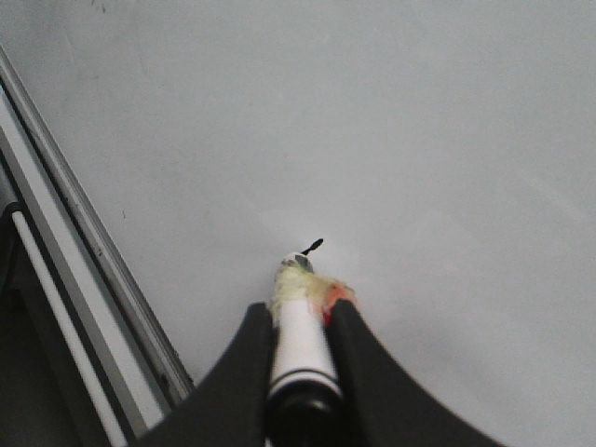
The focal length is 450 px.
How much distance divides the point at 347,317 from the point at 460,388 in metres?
0.089

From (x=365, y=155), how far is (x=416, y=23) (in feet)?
0.173

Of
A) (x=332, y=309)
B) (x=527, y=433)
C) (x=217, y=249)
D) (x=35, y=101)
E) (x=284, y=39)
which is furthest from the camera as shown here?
(x=35, y=101)

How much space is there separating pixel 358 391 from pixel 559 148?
0.112 metres

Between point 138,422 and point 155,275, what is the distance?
9.3 centimetres

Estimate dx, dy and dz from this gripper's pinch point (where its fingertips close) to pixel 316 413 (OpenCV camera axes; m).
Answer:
(0.002, 0.003, -0.037)

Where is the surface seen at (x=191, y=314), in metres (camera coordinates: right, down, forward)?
(-0.063, 0.057, 0.262)

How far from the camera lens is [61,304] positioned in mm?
371

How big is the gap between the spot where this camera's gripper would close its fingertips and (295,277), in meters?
0.032

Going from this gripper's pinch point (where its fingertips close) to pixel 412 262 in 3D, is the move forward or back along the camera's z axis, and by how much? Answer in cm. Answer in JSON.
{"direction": "forward", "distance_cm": 5.9}

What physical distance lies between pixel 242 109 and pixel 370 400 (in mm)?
184

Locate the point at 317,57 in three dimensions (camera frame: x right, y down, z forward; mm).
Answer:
(7, -69, 201)

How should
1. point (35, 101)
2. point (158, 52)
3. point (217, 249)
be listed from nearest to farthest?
point (217, 249) → point (158, 52) → point (35, 101)

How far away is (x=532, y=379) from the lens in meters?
0.151

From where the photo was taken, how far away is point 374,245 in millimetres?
186

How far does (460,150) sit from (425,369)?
83mm

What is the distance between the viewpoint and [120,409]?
31.9 centimetres

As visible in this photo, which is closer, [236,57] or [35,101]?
[236,57]

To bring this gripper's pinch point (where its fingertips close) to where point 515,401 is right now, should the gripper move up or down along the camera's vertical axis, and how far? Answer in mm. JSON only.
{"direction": "down", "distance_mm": 31}

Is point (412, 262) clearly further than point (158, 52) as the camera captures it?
No

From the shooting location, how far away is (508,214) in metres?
0.154

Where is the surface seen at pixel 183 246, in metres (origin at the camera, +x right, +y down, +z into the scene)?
(-0.068, 0.019, 0.263)

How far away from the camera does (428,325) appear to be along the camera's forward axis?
0.173 meters

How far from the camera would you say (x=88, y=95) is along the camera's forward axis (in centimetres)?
32.8

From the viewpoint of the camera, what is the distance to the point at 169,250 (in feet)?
0.893

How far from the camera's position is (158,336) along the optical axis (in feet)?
0.918

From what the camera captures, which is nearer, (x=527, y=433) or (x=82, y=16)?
(x=527, y=433)
